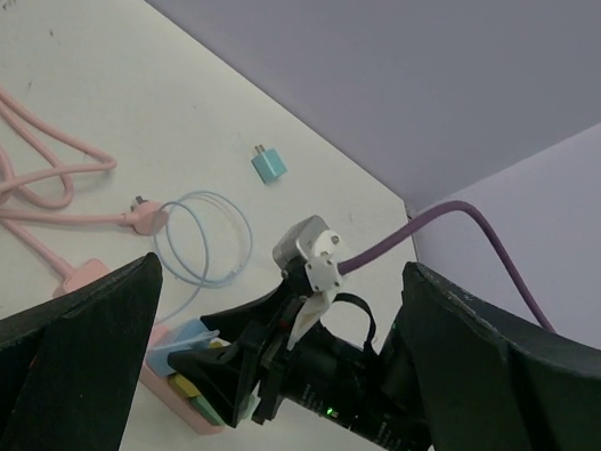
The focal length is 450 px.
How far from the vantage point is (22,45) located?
1.506 feet

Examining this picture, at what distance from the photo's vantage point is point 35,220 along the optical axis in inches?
15.77

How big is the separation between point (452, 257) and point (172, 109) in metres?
0.718

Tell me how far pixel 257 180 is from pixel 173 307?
10.31 inches

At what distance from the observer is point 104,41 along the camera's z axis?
550 millimetres

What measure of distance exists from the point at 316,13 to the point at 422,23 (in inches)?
6.64

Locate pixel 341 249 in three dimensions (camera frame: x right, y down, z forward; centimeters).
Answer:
(2.7, 1.6, 29.7)

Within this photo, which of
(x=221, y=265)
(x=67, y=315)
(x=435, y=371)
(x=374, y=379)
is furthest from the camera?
(x=221, y=265)

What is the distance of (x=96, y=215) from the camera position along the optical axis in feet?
1.457

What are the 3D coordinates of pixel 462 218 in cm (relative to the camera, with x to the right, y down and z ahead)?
(38.1, -1.6, 104.9)

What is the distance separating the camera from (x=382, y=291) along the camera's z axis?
2.707ft

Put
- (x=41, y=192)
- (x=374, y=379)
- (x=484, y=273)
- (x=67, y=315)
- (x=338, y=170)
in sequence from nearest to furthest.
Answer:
(x=67, y=315) → (x=374, y=379) → (x=41, y=192) → (x=338, y=170) → (x=484, y=273)

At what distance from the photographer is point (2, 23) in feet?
1.487

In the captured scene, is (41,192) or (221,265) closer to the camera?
(41,192)

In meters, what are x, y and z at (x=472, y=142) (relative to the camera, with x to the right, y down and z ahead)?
(0.359, -0.174, 0.927)

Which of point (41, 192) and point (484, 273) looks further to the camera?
point (484, 273)

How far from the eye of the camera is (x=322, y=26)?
69.1 centimetres

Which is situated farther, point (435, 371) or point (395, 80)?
point (395, 80)

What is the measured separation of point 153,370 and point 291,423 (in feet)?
0.669

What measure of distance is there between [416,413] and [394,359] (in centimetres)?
4.4

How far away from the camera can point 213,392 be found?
349 millimetres

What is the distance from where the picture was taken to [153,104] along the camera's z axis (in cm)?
57.2

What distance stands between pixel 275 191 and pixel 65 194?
32.8cm
